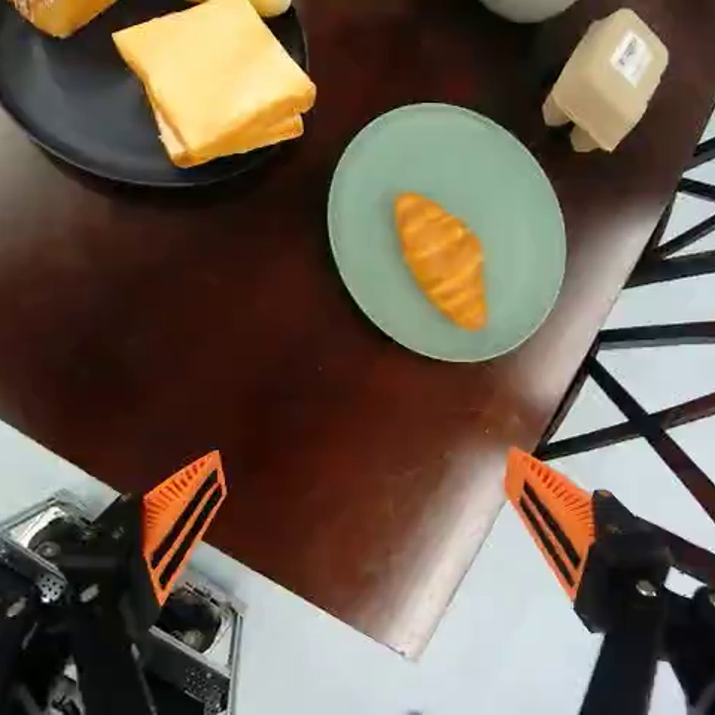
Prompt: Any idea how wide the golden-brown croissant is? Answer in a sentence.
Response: Measured across, the golden-brown croissant comes to 6.8 centimeters.

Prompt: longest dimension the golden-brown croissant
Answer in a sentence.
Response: Measured along its longest side, the golden-brown croissant is about 11.0 centimeters.

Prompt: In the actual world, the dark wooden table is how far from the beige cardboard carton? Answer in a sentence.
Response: The distance from the dark wooden table to the beige cardboard carton is 42.4 centimeters.

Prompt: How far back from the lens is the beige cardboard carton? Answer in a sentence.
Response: In camera coordinates, the beige cardboard carton has a depth of 34.6 centimeters.

